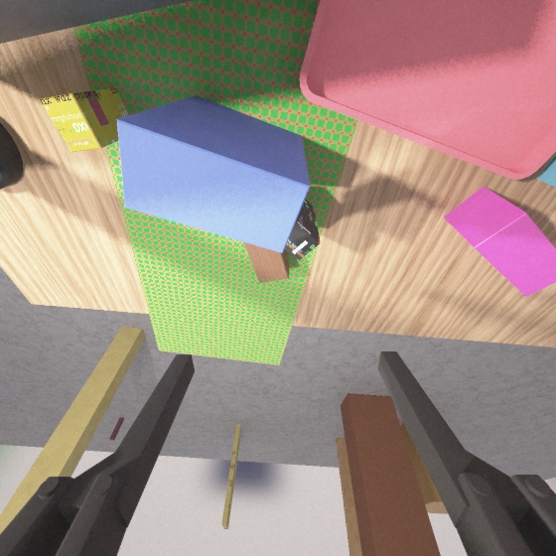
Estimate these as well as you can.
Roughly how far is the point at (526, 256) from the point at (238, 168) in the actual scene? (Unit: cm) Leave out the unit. 27.5
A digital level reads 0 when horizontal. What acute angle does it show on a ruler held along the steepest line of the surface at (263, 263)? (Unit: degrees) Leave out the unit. 0
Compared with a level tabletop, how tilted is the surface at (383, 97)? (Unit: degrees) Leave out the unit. 0
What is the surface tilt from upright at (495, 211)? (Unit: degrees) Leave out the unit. 0
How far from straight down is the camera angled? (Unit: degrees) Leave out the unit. 41
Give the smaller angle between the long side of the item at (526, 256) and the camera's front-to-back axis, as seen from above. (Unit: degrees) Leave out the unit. 57
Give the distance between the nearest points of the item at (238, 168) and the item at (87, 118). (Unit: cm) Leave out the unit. 5.0
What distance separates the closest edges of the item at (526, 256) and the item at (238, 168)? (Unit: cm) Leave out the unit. 17.7
